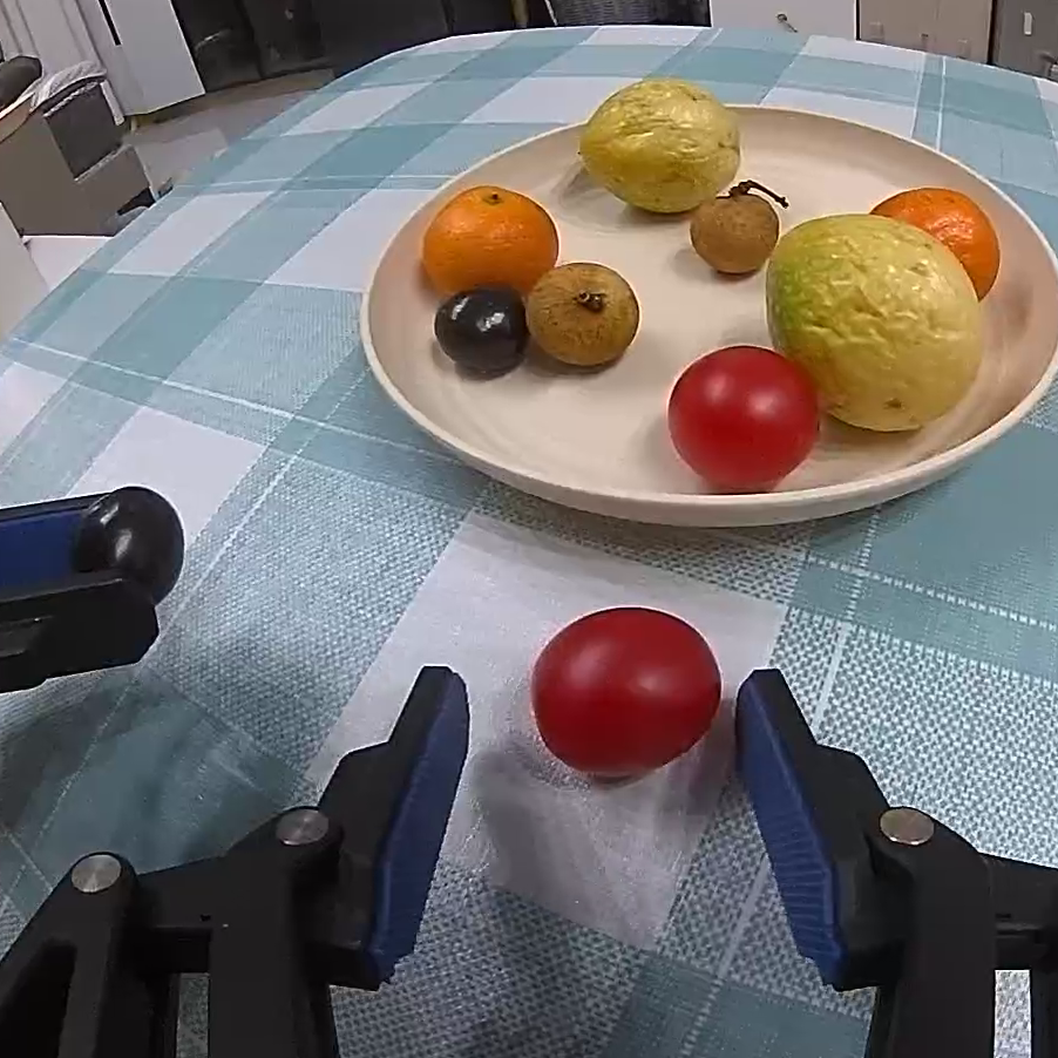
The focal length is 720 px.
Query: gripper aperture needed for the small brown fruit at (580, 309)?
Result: 3.0 centimetres or so.
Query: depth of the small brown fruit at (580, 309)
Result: The small brown fruit at (580, 309) sits about 18.3 centimetres away.
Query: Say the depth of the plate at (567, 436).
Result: That's 18.7 centimetres.
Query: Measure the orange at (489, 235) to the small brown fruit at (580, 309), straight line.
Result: Just about 4.5 centimetres.
